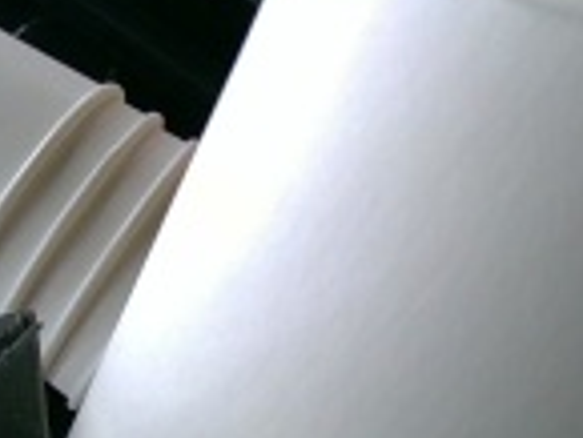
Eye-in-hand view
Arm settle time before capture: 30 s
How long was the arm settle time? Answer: 30 s
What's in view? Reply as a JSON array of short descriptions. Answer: ["large smooth white surface", "cream part with raised ridges", "dark grey-green piece at the lower left", "black background"]
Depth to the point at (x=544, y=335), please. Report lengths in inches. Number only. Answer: 2.2
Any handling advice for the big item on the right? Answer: Handle it gently with clean grippers, since its pale finish would show smudges or scuffs.
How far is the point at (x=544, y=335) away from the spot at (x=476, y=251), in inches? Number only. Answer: 0.3
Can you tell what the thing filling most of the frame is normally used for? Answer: No, only a plain, smooth white surface is visible, so its use isn't clear.
